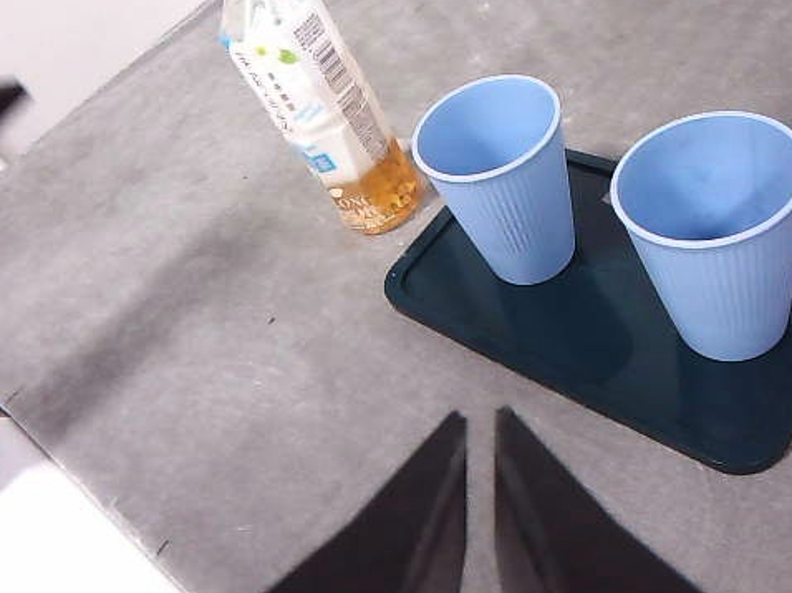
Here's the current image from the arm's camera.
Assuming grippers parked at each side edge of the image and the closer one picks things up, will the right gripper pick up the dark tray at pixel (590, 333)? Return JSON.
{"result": "yes"}
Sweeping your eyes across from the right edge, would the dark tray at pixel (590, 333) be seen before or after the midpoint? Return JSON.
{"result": "before"}
